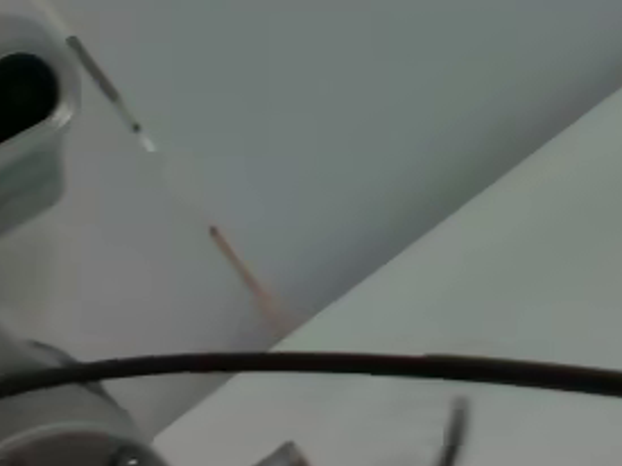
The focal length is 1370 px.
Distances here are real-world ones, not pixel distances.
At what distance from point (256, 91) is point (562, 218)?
175mm

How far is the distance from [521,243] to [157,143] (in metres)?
0.198

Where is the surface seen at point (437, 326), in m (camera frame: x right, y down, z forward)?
(0.064, 0.047, 0.691)

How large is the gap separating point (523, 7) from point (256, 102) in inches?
6.47

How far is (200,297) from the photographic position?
0.743m

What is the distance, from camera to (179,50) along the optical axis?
70.9 centimetres

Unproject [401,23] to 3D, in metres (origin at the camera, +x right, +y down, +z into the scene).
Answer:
(0.049, -0.115, 0.744)

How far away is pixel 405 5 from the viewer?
742 millimetres

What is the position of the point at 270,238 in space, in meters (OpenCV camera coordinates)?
(-0.022, 0.003, 0.749)

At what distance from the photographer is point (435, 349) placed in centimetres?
67.0

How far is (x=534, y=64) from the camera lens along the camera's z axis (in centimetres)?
77.5

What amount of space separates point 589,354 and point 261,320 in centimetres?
22.8

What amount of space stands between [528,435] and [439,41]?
266 mm

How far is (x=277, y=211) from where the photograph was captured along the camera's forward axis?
0.746 meters

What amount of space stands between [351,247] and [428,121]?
8.3 cm

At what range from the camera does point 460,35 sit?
756mm

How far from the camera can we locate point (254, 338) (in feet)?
2.521

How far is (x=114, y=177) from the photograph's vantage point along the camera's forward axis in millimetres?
714
